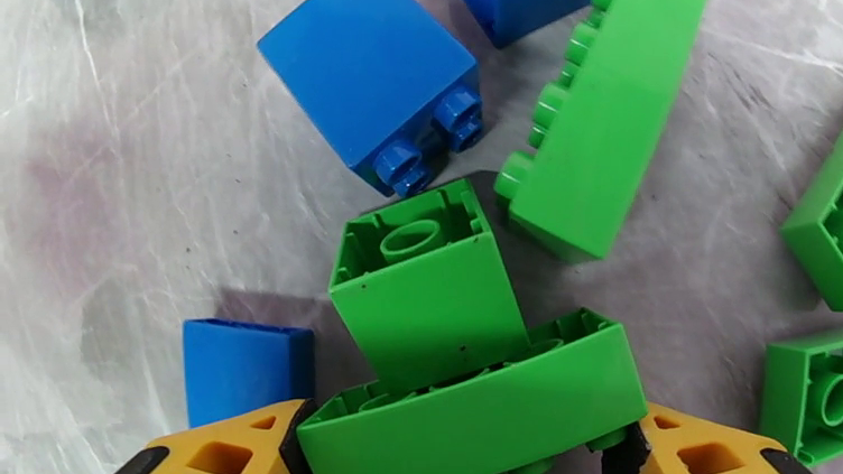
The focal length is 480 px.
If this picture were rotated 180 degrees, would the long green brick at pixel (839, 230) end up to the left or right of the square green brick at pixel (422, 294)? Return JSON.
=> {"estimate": "left"}
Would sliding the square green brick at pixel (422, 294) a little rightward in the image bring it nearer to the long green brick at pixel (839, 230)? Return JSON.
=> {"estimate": "yes"}
